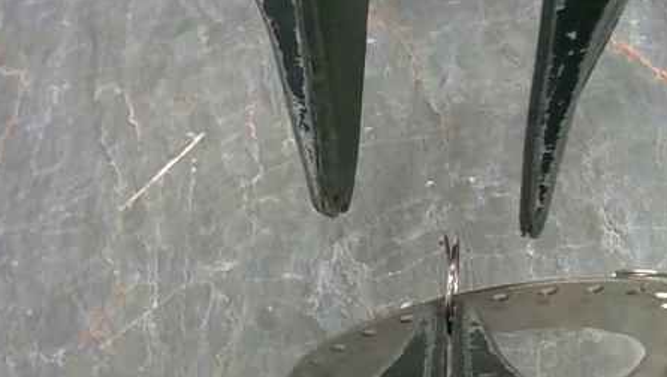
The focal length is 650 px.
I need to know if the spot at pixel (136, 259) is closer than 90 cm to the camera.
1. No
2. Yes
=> 2
